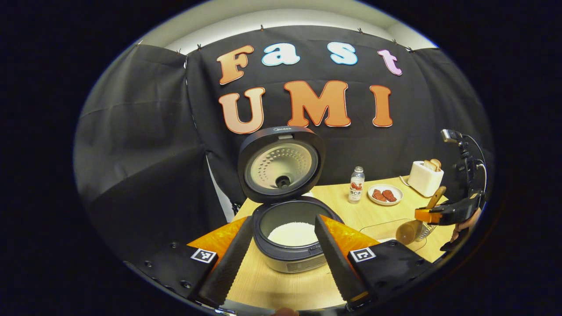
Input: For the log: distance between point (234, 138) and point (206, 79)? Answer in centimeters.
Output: approx. 58.3 cm
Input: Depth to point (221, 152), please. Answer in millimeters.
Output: approx. 965 mm
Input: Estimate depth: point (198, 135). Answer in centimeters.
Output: approx. 89.3 cm
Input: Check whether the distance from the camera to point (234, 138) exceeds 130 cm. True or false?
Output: false
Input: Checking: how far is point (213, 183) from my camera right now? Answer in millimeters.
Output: approx. 1037 mm
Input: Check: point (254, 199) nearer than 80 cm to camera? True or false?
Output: true
